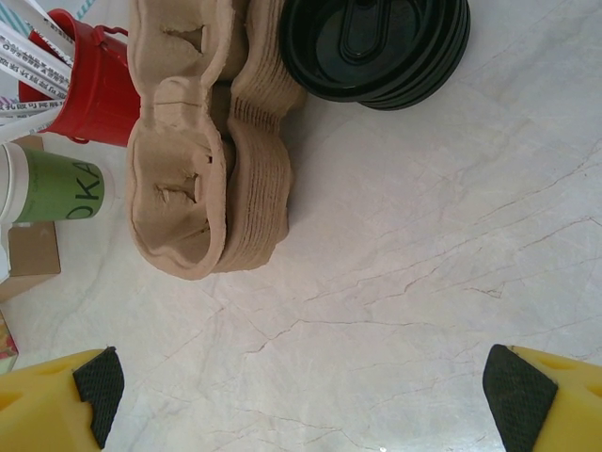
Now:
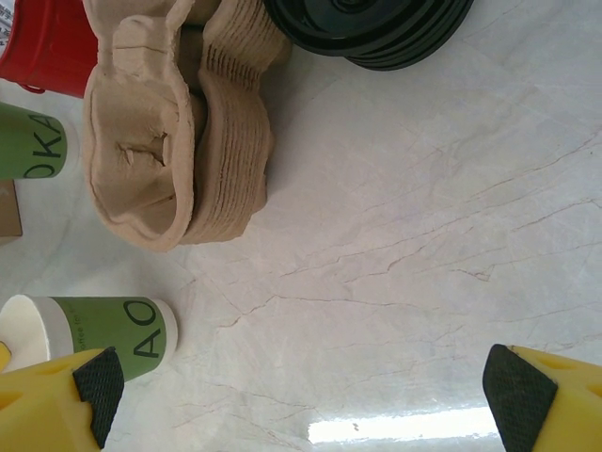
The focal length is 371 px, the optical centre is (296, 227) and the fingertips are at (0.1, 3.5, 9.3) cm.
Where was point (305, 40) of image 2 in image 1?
[320, 90]
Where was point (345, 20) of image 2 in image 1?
[354, 71]
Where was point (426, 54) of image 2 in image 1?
[428, 94]
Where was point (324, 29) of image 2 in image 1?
[336, 80]
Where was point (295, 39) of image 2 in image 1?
[311, 89]
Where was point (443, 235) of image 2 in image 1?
[454, 256]
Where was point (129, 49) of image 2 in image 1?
[168, 104]
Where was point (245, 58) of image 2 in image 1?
[266, 106]
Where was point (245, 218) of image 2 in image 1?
[271, 247]
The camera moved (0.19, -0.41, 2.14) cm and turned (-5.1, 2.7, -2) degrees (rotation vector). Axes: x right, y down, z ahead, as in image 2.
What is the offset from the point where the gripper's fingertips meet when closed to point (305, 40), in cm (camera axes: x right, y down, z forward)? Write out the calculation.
Same point in image 1: (320, 90)
Lens distortion: small
Without the rotation = (320, 90) rotated by (5.1, -2.7, 2) degrees = (309, 52)
Parallax in y = 52 - 40 = 12 px
Pixels from centre = 52 - 227 = -175 px
Depth = (focal length * move down - pixels from centre * move ahead) / parallax = (371 * (-0.41) - (-175) * 2.14) / 12 = (-152.11 - (-374.5)) / 12 = 222.39 / 12 = 18.5 cm
Right of the camera = (x - centre x) * depth / focal length = (305 - 296) * 18.5 / 371 = 0.4 cm
Down from the camera = (y - centre y) * depth / focal length = (40 - 227) * 18.5 / 371 = -9.3 cm
From the fingertips = (right, down, depth) - fingertips = (0.4, -9.3, 18.5) - (0.1, 3.5, 9.3) = (0.3, -12.8, 9.2) cm
Between the fingers? no
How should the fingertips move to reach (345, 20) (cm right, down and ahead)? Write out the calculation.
Same point in image 1: (354, 71)
Lens distortion: small
Without the rotation = (354, 71) rotated by (5.1, -2.7, 2) degrees = (344, 34)
Parallax in y = 34 - 20 = 14 px
Pixels from centre = 34 - 227 = -193 px
Depth = (focal length * move down - pixels from centre * move ahead) / parallax = (371 * (-0.41) - (-193) * 2.14) / 14 = (-152.11 - (-413.02)) / 14 = 260.91 / 14 = 18.6 cm
Right of the camera = (x - centre x) * depth / focal length = (345 - 296) * 18.6 / 371 = 2.5 cm
Down from the camera = (y - centre y) * depth / focal length = (20 - 227) * 18.6 / 371 = -10.4 cm
From the fingertips = (right, down, depth) - fingertips = (2.5, -10.4, 18.6) - (0.1, 3.5, 9.3) = (2.4, -13.9, 9.3) cm
Between the fingers? no
